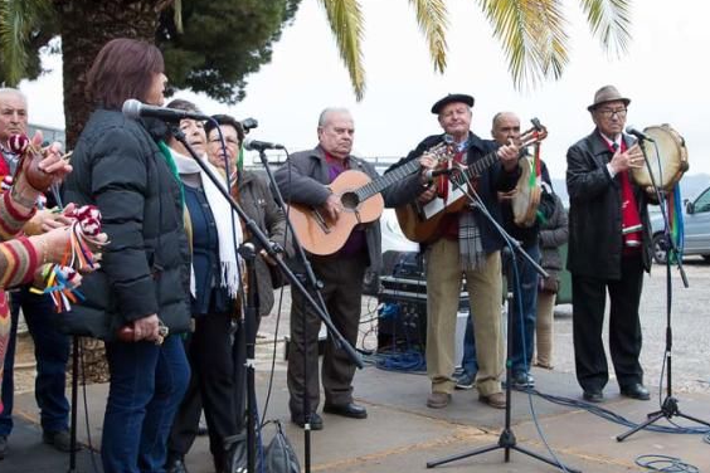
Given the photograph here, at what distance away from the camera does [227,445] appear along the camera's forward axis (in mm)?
4839

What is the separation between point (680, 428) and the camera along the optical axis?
6.13 m

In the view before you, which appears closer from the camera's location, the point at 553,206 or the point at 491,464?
the point at 491,464

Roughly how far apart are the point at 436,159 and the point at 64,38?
11.0ft

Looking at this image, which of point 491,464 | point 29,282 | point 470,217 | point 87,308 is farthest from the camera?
point 470,217

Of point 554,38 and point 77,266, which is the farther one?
point 554,38

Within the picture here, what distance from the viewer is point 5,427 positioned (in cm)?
554

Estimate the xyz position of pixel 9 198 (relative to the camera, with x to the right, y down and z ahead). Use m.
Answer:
(-0.97, -0.11, 2.78)

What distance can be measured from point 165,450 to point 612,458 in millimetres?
2412

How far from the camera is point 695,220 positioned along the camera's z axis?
20.3 m

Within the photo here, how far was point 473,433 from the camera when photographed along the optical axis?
6.06 meters

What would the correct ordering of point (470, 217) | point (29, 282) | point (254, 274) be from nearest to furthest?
point (29, 282) < point (254, 274) < point (470, 217)

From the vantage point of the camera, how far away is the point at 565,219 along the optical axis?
9577 mm

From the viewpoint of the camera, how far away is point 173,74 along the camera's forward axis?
18.0 meters

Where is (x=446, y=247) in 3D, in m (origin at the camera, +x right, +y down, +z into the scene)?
(0.61, 0.07, 6.68)

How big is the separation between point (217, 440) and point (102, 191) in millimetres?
1695

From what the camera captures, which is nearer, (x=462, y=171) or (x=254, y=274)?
(x=254, y=274)

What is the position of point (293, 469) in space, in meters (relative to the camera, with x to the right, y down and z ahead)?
(-0.28, 1.06, 4.61)

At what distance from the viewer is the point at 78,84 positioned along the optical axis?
7573 millimetres

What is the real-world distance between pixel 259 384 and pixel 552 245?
305 centimetres

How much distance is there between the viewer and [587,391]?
6.86 metres

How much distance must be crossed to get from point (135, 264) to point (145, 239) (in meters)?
0.20

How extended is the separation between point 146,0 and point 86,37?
0.54 meters
